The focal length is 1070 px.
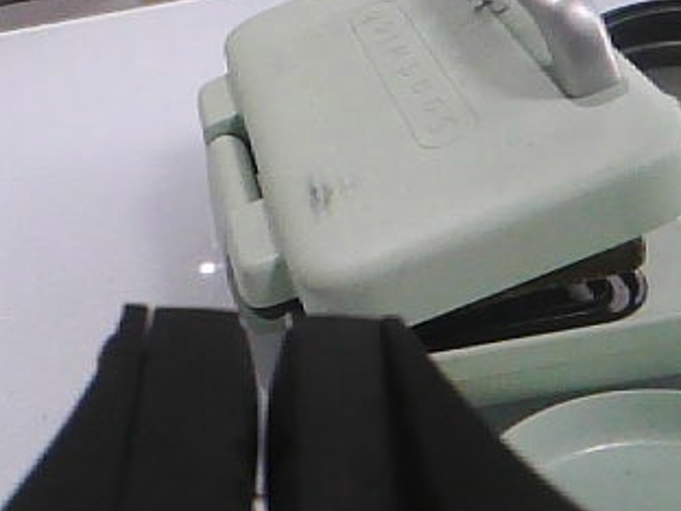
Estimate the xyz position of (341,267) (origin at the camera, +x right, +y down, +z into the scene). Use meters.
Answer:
(0.000, 0.004, 0.409)

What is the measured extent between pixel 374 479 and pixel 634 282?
0.384 meters

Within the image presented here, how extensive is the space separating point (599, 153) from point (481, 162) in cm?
4.5

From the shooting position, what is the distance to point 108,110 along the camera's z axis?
73.7 cm

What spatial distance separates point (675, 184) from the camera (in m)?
0.407

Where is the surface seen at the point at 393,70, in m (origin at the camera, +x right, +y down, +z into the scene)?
(0.025, -0.086, 0.495)

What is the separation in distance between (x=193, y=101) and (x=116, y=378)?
65.7 centimetres

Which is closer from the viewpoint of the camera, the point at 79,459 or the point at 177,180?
the point at 79,459

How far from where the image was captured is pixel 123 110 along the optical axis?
2.415 feet

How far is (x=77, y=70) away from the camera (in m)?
0.788

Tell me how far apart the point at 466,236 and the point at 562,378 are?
8.5 centimetres

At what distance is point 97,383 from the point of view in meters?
0.099

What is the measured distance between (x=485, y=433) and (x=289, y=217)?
0.353m

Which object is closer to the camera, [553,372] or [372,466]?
[372,466]

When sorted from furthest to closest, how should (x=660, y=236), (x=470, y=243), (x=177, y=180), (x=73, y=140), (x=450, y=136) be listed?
(x=73, y=140)
(x=177, y=180)
(x=660, y=236)
(x=450, y=136)
(x=470, y=243)

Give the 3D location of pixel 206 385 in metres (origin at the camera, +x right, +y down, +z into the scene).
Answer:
(-0.012, 0.012, 0.101)

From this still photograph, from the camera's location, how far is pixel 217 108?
552 millimetres

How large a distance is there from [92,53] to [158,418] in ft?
2.486

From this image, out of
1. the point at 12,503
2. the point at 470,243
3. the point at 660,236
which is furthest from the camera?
the point at 660,236

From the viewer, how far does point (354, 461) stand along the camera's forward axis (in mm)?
93

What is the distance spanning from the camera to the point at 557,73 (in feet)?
1.427

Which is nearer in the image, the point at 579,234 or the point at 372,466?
the point at 372,466

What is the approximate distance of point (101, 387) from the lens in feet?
0.320
